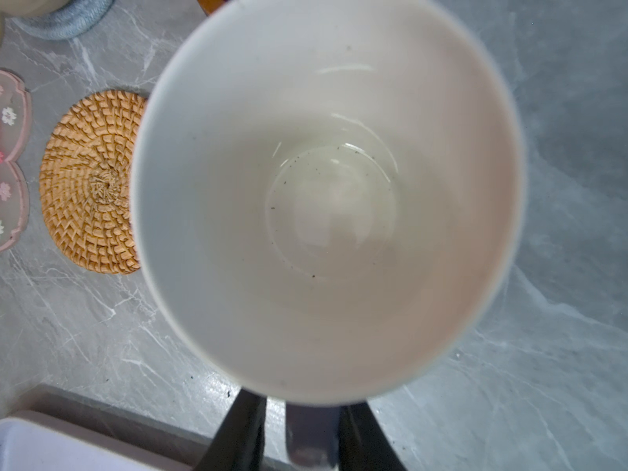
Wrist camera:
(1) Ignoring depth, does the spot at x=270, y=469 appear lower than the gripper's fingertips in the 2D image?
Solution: Yes.
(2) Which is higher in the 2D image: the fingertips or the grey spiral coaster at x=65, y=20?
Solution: The grey spiral coaster at x=65, y=20 is higher in the 2D image.
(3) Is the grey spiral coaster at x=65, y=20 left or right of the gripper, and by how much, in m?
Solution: The arm's lateral step to align the jaws with the grey spiral coaster at x=65, y=20 is 0.154 metres left.
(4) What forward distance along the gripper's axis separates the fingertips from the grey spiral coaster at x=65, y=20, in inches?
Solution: The forward distance from the fingertips along the gripper's pointing direction to the grey spiral coaster at x=65, y=20 is 5.8 inches.
